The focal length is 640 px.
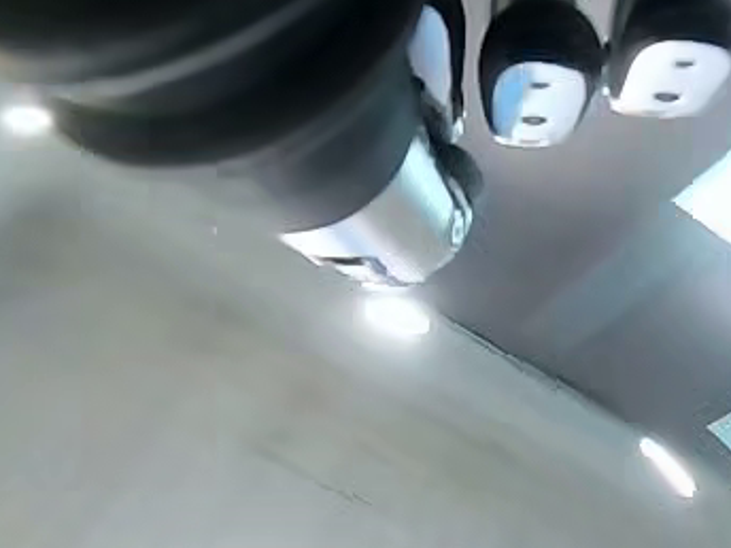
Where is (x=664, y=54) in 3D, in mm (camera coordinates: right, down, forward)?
(49, -37, 98)

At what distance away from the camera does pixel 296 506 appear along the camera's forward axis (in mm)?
2032

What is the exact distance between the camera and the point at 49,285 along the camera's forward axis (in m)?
2.126

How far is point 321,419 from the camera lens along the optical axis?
2.211m

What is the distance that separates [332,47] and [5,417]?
2.086 meters

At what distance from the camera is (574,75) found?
10.4 centimetres

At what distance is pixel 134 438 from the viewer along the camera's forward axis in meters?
1.979

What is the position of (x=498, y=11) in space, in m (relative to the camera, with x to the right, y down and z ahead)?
(0.025, -0.050, 0.117)

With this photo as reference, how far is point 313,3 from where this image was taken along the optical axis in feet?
0.194

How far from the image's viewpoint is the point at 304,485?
2.076 metres

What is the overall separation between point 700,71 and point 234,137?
0.256ft

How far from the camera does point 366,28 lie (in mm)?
64

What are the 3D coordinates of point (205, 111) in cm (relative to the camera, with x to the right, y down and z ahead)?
(-1.6, -1.6, 6.6)

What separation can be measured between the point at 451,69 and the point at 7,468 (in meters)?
2.015

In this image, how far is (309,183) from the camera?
7.8cm

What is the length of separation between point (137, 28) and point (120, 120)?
0.014 metres

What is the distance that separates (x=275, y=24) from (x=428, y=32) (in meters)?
0.040

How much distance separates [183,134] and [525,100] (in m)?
0.066
